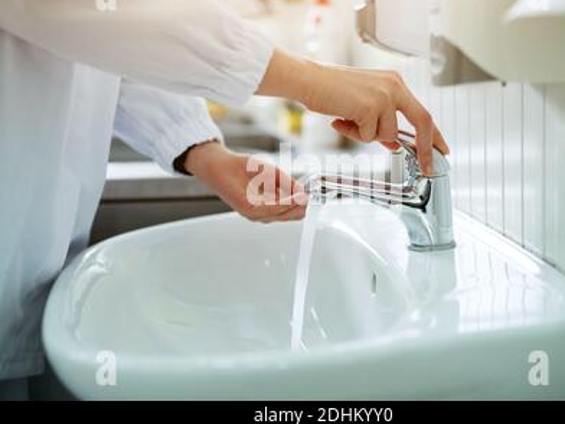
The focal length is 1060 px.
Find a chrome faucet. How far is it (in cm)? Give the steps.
Position in the image: (402, 196)
Edge pixels: (312, 176), (451, 212)
Span in pixels = √((451 - 312)² + (212 - 176)²) = 144 px
Actual span ≈ 12.9 cm
Depth = focal length · actual span / span in pixels = 1060 · 12.9 / 144 = 95.0 cm
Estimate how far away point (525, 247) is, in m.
0.94
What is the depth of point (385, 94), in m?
0.82
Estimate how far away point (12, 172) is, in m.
0.90
